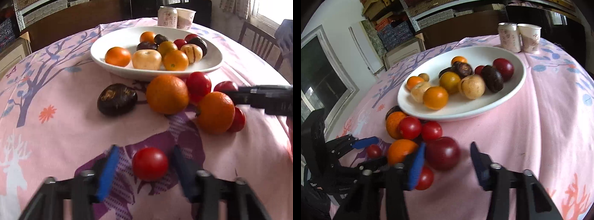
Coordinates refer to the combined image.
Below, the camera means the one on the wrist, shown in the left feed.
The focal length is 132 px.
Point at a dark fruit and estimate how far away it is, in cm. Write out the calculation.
Position in the image: (116, 102)
Edge pixels: (106, 116), (127, 86)
Apparent size = √((127 − 106)² + (116 − 86)²) = 37 px
True size ≈ 4.1 cm
Distance from the camera = focal length × true size ÷ apparent size = 132 × 4.1 ÷ 37 = 14.6 cm
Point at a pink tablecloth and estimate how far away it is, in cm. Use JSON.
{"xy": [65, 128], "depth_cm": 13.9}
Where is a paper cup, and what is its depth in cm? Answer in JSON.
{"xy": [185, 18], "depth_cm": 32.9}
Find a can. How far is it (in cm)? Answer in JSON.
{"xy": [167, 18], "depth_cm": 31.9}
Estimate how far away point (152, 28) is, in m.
0.299
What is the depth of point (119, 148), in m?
0.128
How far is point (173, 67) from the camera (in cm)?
16.9
